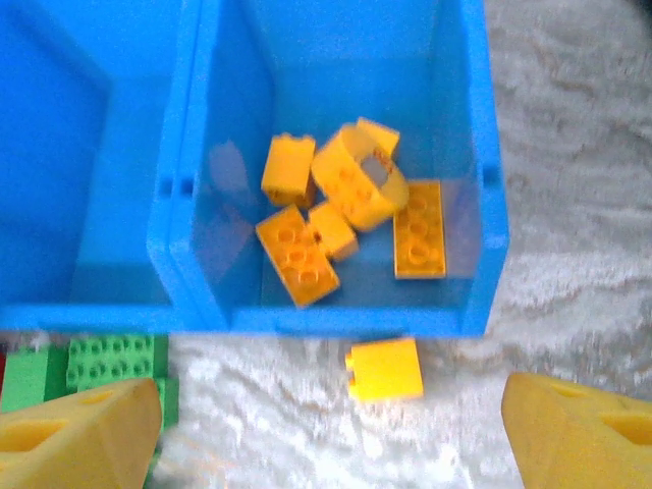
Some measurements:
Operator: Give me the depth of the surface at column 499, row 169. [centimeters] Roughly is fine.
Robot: Its depth is about 18 centimeters.
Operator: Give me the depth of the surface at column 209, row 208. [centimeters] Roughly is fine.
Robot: Its depth is about 20 centimeters.
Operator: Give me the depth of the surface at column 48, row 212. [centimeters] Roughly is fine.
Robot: Its depth is about 28 centimeters.
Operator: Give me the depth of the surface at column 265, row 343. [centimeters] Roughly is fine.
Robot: Its depth is about 28 centimeters.
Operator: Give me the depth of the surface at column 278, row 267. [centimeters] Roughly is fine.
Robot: Its depth is about 26 centimeters.
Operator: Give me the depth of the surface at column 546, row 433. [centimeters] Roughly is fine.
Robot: Its depth is about 8 centimeters.
